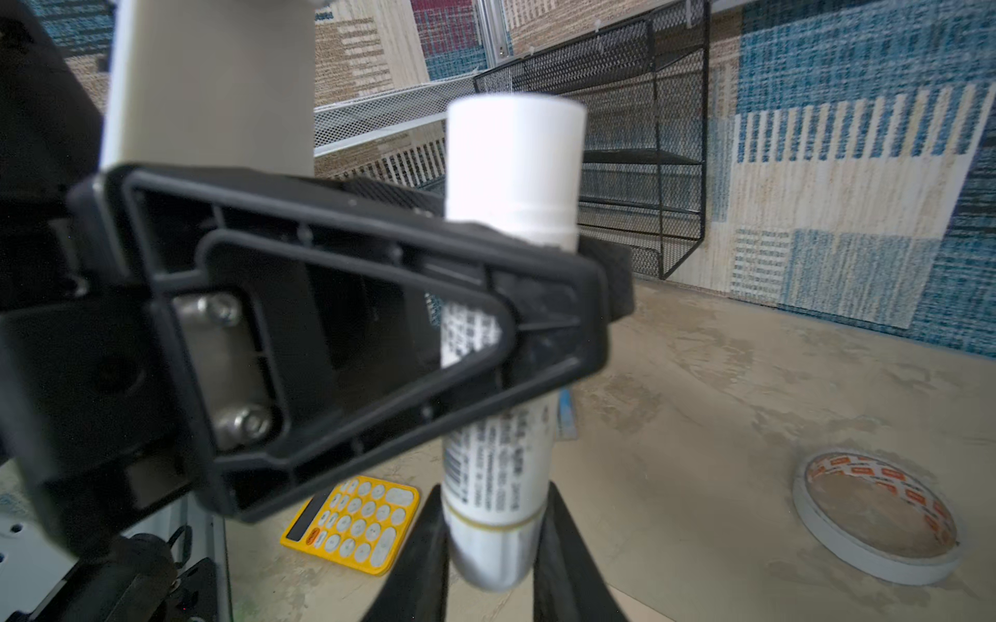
Tracing a straight line with your finger from the white glue stick near (x=513, y=137) toward the tape roll near (x=862, y=558), do you move right or left?
(A) left (B) right
(B)
If the white glue stick near (x=513, y=137) were moved slightly leftward in the frame, would it get farther from the tape roll near (x=862, y=558) in the image?
(A) yes (B) no
(A)
If this image loads line by line from the bottom up, which of the white glue stick near (x=513, y=137) or the tape roll near (x=862, y=558) appears on screen first?
(A) the tape roll (B) the white glue stick
(A)
Cutting away the image from the top down, is the white glue stick near (x=513, y=137) gone before the tape roll near (x=862, y=558)?
(A) no (B) yes
(B)
